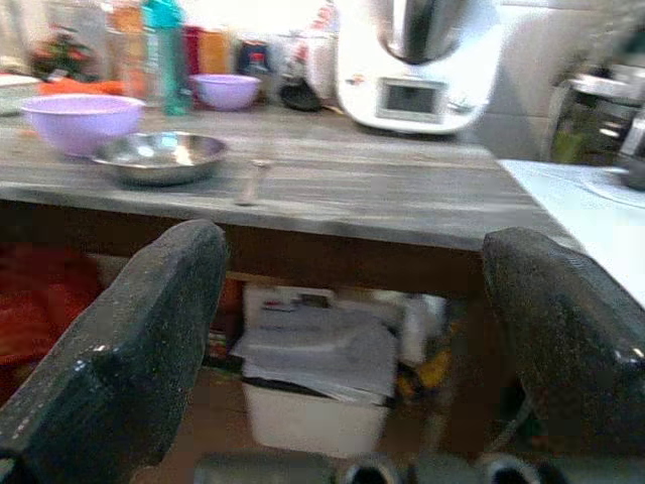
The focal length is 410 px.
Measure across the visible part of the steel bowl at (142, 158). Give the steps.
Real size ~ 14.0 cm
Edges: (92, 158), (222, 158)
Size in the image = 222 - 92 = 130 px
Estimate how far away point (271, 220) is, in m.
0.406
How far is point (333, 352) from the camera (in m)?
0.862
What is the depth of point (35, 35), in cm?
105.2
